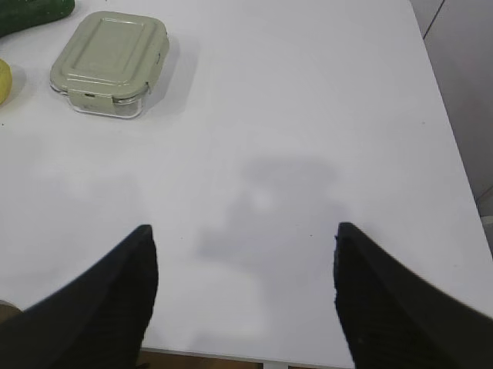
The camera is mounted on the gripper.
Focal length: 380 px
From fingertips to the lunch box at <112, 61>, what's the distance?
35.2 cm.

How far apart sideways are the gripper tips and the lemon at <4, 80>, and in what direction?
Left by 25.7 cm.

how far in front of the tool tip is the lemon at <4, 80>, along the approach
32.8 cm.

